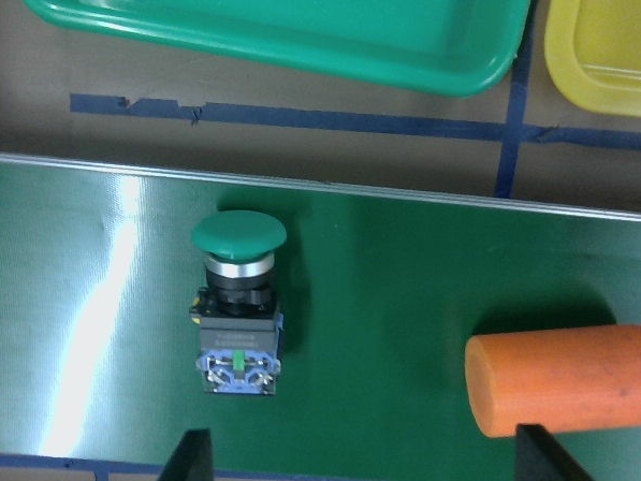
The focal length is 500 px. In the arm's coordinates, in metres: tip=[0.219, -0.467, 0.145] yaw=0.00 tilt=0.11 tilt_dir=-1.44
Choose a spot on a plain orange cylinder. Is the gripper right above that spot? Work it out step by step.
Plain orange cylinder: pixel (584, 378)
Where the gripper would land: (345, 338)
Gap right in the picture: about 0.101 m
Gap up in the picture: about -0.008 m
Picture right, in the arm's axes = (cos(yaw), sin(yaw)) = (cos(0.00), sin(0.00)) = (1.000, 0.000)
Picture up, in the arm's axes = (-sin(yaw), cos(yaw)) = (0.000, 1.000)
Move = gap right * picture right + gap up * picture up = 0.101 * (1.000, 0.000) + (-0.008) * (0.000, 1.000) = (0.101, -0.008) m
Goal = tip + move = (0.219, -0.467) + (0.101, -0.008) = (0.320, -0.475) m
Length of the move = sqrt(0.101^2 + (-0.008)^2) = 0.101 m
Lined up (within 0.02 m)? 0.101 >= 0.02, so no
